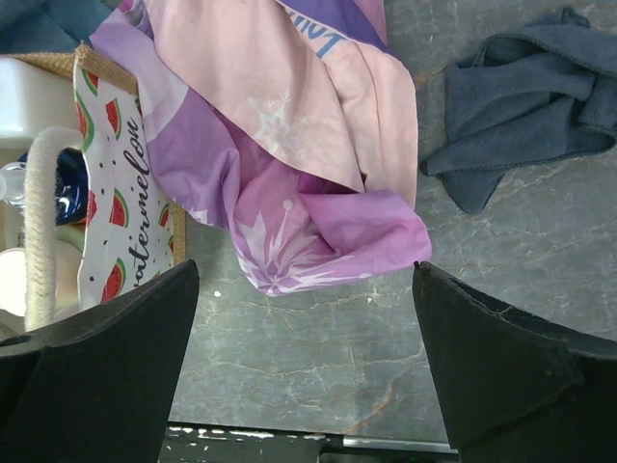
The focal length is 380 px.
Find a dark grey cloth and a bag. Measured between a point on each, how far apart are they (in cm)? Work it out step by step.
Dark grey cloth: at (526, 96), depth ~ 33.6 cm
Bag: at (116, 193), depth ~ 26.2 cm
Gap in the image plane ~ 34.5 cm
Depth gap = 33.6 - 26.2 = 7.4 cm
Straight-line distance = sqrt(gap in the image plane**2 + depth gap**2) = sqrt(34.5**2 + 7.4**2) = 35.3 cm
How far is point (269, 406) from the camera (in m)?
0.407
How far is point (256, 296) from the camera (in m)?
0.392
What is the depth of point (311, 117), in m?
0.335
